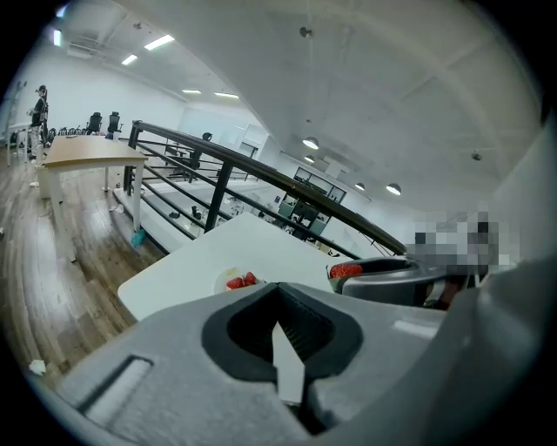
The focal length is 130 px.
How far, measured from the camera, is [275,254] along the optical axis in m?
0.480

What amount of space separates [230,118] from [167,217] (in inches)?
225.80

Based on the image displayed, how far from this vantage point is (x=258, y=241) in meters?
0.501

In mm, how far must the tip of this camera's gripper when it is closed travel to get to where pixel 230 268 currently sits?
244

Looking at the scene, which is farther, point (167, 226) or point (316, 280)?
point (167, 226)

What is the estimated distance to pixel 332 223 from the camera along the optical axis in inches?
317.31

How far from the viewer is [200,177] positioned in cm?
85.0

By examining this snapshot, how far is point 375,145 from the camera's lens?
366.3cm

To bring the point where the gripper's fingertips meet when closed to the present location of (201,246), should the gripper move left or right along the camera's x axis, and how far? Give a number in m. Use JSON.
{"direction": "left", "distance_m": 0.224}

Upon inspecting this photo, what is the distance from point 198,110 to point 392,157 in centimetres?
836.6

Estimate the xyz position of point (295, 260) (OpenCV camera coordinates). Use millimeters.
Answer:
(72, 161, 501)

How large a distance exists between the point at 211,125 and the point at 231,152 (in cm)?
604.1

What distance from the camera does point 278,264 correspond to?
1.444 feet

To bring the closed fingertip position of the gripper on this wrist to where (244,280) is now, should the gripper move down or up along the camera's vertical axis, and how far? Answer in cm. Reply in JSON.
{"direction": "down", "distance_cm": 8.7}

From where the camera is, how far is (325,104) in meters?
3.077

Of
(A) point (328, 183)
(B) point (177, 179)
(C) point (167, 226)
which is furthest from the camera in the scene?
(A) point (328, 183)

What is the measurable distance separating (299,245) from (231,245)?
340 mm

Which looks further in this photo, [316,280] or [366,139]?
[366,139]

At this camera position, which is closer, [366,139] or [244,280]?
[244,280]

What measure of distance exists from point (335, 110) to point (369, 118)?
1044 millimetres

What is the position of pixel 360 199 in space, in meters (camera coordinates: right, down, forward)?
(5.548, -1.334, 7.816)

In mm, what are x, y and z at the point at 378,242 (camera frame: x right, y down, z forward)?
(627, 141, 693)

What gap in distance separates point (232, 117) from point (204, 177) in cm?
576.0

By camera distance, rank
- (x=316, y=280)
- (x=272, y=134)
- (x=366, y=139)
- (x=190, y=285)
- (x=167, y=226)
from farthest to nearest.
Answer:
(x=272, y=134), (x=366, y=139), (x=167, y=226), (x=316, y=280), (x=190, y=285)

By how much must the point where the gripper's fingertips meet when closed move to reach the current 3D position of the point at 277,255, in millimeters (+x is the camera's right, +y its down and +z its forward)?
(-7, 79, 369)

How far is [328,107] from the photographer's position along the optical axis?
315.8 cm

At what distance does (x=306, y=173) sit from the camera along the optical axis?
7.126 metres
